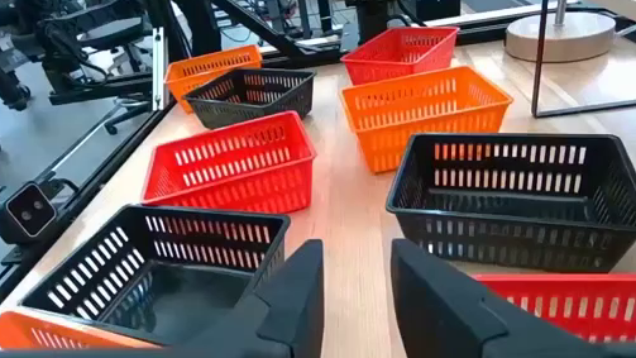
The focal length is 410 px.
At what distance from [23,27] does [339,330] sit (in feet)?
3.143

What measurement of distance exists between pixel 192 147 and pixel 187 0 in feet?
1.605

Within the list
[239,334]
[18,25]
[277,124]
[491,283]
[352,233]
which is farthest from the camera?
[18,25]

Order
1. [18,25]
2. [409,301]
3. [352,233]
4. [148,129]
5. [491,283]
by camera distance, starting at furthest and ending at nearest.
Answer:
[18,25] > [148,129] > [352,233] > [491,283] > [409,301]

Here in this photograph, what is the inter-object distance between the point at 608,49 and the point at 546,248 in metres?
0.473

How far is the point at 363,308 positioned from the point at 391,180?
0.158m

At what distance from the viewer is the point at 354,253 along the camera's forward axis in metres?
0.322

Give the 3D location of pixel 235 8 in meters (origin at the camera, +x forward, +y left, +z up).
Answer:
(0.730, 0.143, 0.297)

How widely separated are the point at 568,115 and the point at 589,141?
0.155m

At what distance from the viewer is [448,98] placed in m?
0.478

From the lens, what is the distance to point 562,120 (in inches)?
17.55

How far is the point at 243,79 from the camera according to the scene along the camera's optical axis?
62.8 cm

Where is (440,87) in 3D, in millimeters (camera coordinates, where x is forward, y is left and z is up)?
(474, -141, 104)

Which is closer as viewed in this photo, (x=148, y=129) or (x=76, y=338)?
(x=76, y=338)

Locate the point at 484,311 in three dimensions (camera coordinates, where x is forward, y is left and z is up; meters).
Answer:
(0.066, -0.027, -0.022)

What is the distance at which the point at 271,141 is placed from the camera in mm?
447

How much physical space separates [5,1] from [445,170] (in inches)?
36.96

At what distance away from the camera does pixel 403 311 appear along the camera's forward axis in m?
0.095

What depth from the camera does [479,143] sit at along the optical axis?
0.349 metres

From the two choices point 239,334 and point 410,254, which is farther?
point 410,254

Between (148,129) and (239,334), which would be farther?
(148,129)

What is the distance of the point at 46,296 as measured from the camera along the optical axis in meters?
0.279

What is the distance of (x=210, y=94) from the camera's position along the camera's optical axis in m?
0.596
